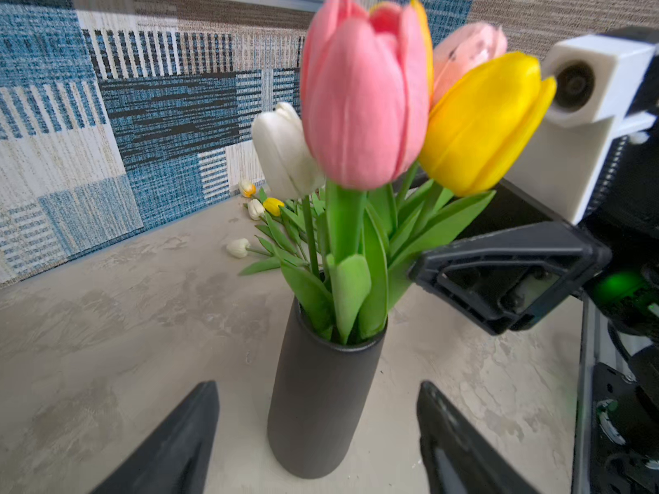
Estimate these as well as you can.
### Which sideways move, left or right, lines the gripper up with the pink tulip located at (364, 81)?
right

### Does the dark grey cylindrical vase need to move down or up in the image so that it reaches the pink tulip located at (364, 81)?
up

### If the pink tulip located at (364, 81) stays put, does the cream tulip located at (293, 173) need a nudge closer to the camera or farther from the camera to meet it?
closer

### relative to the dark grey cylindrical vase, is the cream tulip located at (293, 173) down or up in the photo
up

